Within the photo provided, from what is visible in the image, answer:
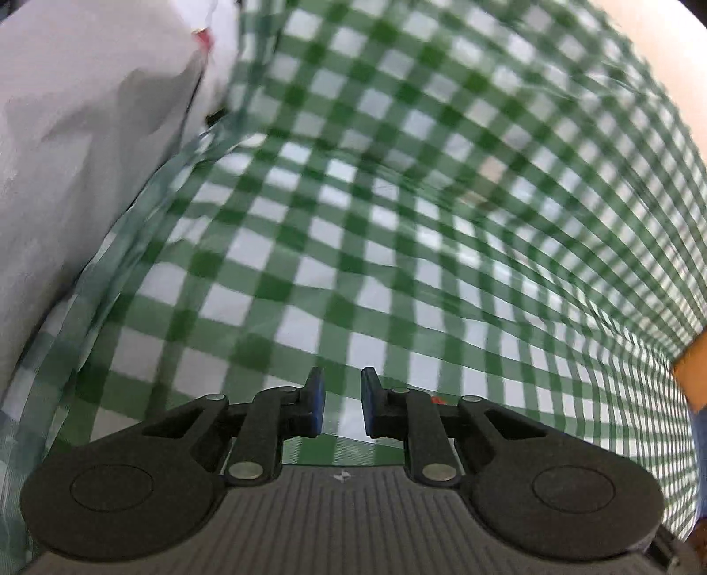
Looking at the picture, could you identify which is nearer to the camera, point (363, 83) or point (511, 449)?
point (511, 449)

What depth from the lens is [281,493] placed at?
5.3 cm

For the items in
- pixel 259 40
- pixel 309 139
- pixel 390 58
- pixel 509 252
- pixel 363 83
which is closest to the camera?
pixel 259 40

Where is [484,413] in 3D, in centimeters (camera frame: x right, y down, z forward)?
(4.0, 3.4, 8.5)

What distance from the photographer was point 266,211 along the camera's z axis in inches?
12.20

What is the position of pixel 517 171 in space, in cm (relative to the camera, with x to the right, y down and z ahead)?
(24.8, -17.8, 40.3)

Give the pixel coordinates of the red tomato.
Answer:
[436, 399]

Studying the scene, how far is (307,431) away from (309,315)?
173 millimetres

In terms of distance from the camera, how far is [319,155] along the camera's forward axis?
39.9 centimetres

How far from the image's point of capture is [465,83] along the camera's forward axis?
0.321 metres

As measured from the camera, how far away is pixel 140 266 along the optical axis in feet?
0.731

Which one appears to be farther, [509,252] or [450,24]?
[509,252]

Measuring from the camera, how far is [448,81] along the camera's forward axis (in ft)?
1.061

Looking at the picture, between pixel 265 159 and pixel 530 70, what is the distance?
1.180ft

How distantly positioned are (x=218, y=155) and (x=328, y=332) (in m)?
0.231

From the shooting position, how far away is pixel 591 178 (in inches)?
15.38

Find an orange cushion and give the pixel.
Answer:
(691, 375)

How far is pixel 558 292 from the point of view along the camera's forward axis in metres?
0.469

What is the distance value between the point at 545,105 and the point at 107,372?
54.4 cm
